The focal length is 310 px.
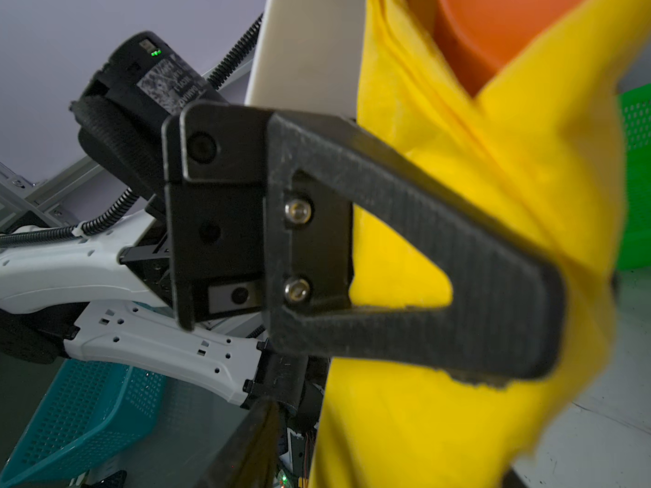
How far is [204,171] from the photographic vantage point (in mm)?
86

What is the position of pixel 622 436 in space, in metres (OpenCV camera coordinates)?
(0.296, 0.179, 0.289)

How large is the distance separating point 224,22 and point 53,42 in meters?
0.227

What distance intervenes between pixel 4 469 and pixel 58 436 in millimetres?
83

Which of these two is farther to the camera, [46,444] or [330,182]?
[46,444]

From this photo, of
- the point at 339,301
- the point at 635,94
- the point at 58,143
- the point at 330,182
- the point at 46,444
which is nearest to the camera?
the point at 330,182

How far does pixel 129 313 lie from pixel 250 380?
152mm

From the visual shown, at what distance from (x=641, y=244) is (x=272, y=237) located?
0.437 meters

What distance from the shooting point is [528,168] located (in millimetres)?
44

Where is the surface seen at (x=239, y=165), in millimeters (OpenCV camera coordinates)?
(-24, -21, 88)

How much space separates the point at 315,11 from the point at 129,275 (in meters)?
0.218

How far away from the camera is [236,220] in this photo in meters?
0.096

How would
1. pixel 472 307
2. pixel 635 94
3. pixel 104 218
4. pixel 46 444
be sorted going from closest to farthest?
1. pixel 472 307
2. pixel 104 218
3. pixel 635 94
4. pixel 46 444

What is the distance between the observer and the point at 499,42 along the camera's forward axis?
0.050 metres

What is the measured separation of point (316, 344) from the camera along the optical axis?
8.0 centimetres

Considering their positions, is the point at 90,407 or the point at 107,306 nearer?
the point at 107,306

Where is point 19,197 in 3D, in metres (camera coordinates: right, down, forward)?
(-0.473, -0.069, 0.523)

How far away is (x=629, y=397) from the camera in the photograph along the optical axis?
0.302 m

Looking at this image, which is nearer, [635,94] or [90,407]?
[635,94]

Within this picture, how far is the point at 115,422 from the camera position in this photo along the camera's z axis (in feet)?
1.848

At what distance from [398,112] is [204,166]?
0.174ft

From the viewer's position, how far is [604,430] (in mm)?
299

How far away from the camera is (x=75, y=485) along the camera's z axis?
0.627m
